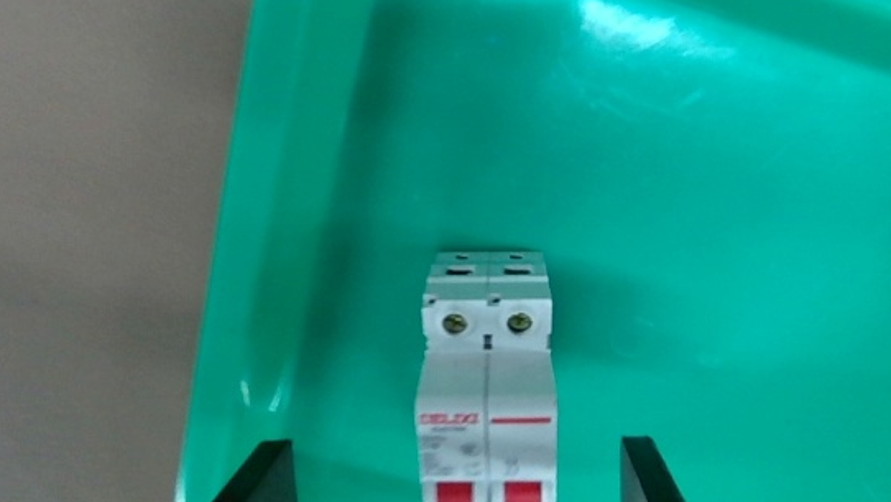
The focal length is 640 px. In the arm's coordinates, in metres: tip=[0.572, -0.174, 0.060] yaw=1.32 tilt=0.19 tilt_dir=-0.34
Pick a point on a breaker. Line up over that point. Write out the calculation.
Breaker: at (487, 404)
Going straight down, the gripper lands at: (456, 456)
Offset right in the image: about 0.008 m
Offset up in the image: about 0.014 m
Image right, in the arm's axes = (cos(yaw), sin(yaw)) = (cos(1.32), sin(1.32)) = (0.248, 0.969)
Image up, in the arm's axes = (-sin(yaw), cos(yaw)) = (-0.969, 0.248)
Move = offset right * image right + offset up * image up = 0.008 * (0.248, 0.969) + 0.014 * (-0.969, 0.248) = (-0.012, 0.011) m
New position = tip + move = (0.572, -0.174) + (-0.012, 0.011) = (0.560, -0.163) m
Distance to move = sqrt((-0.012)^2 + 0.011^2) = 0.016 m
Lined up to begin with (within 0.02 m)? 0.016 < 0.02, so yes
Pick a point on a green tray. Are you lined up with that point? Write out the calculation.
Green tray: at (789, 241)
Going straight down, the gripper lands at: (456, 456)
Offset right in the image: about 0.107 m
Offset up in the image: about 0.036 m
Image right, in the arm's axes = (cos(yaw), sin(yaw)) = (cos(1.32), sin(1.32)) = (0.248, 0.969)
Image up, in the arm's axes = (-sin(yaw), cos(yaw)) = (-0.969, 0.248)
Move = offset right * image right + offset up * image up = 0.107 * (0.248, 0.969) + 0.036 * (-0.969, 0.248) = (-0.008, 0.113) m
New position = tip + move = (0.572, -0.174) + (-0.008, 0.113) = (0.564, -0.061) m
Distance to move = sqrt((-0.008)^2 + 0.113^2) = 0.113 m
Lined up (within 0.02 m)? 0.113 >= 0.02, so no
